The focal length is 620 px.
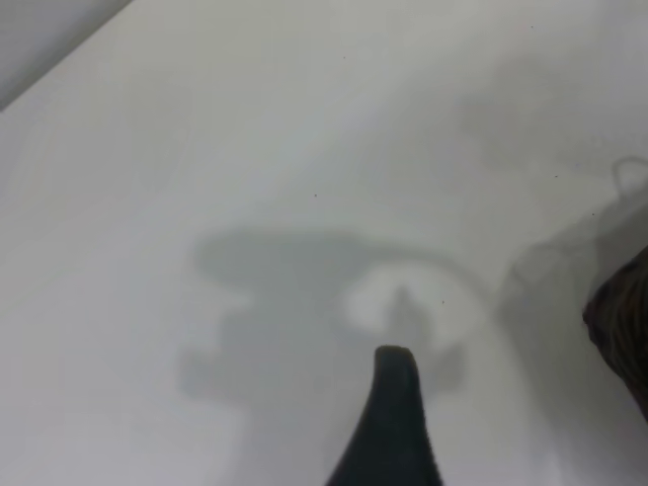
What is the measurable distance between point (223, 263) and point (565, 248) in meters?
0.21

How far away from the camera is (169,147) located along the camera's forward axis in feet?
1.24

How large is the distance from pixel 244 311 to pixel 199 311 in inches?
1.04

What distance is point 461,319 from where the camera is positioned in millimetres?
376

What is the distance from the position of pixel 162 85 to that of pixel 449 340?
9.16 inches

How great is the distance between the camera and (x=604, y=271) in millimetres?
378

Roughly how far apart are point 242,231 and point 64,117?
5.00 inches

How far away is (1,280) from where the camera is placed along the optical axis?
0.37 meters

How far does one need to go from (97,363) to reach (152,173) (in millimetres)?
118

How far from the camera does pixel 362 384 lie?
0.37 metres

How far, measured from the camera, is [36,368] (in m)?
0.37

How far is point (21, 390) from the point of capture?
0.37 meters

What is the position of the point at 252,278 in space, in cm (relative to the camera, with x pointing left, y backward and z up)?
(4.7, -37.4, -1.7)

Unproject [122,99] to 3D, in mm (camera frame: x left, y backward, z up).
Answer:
(126, -378, 91)

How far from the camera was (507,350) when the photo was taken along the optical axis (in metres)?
0.38

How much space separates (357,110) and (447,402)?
0.607 feet

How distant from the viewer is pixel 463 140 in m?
0.38

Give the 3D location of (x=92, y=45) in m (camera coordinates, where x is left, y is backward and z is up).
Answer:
(0.145, -0.380, 0.125)
